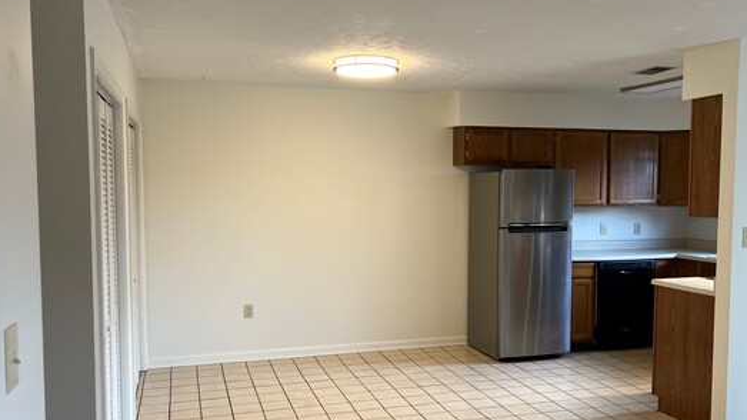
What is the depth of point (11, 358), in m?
1.272
